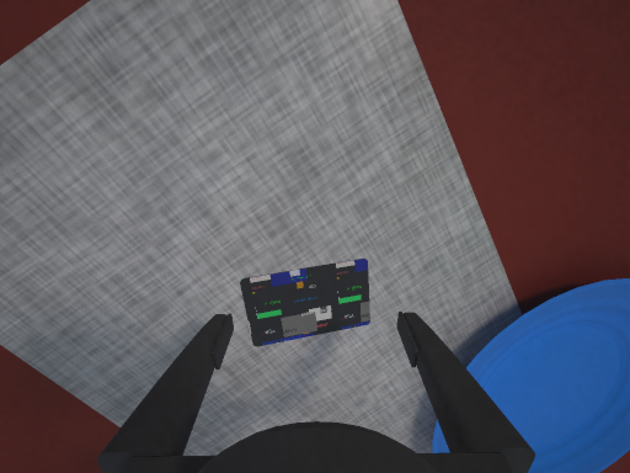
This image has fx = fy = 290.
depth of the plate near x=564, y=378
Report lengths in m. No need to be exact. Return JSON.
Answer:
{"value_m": 0.27}
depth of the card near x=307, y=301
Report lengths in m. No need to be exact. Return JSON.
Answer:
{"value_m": 0.20}
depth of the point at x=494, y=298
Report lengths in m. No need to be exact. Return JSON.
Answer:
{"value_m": 0.23}
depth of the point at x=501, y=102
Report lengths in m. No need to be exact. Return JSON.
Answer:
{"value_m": 0.18}
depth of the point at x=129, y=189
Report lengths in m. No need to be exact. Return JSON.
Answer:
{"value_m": 0.16}
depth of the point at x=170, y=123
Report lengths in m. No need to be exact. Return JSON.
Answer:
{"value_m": 0.15}
